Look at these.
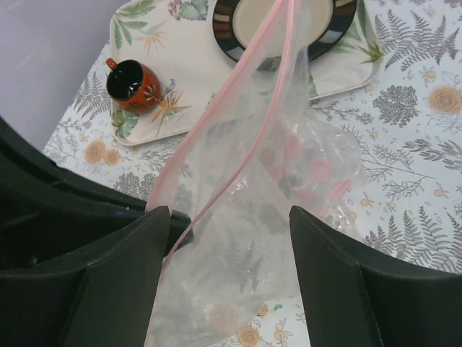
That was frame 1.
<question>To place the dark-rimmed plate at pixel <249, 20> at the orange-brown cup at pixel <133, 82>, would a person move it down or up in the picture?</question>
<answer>down</answer>
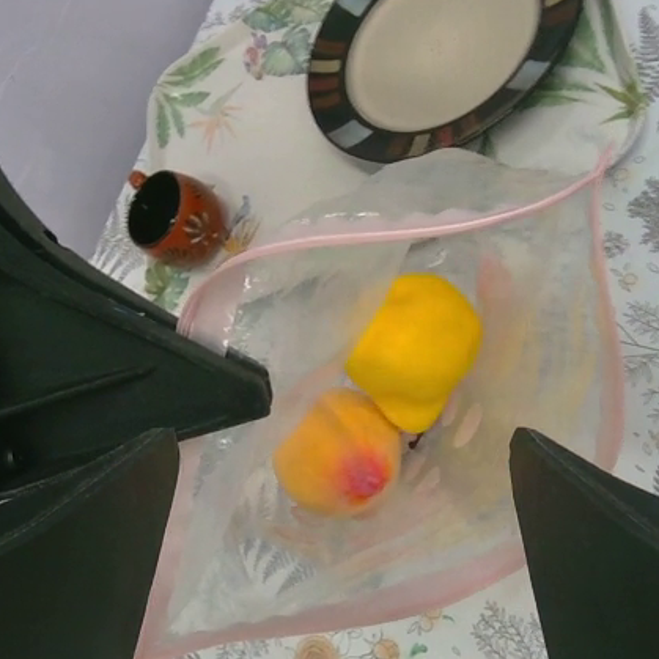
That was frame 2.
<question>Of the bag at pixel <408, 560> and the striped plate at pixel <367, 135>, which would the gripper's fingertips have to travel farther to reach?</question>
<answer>striped plate</answer>
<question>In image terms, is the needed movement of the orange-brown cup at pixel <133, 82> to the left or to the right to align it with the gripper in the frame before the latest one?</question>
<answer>right</answer>
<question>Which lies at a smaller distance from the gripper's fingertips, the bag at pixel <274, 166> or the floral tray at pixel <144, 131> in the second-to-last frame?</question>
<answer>bag</answer>
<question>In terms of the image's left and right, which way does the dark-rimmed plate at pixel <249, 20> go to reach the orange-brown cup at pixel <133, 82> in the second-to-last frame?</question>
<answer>left</answer>
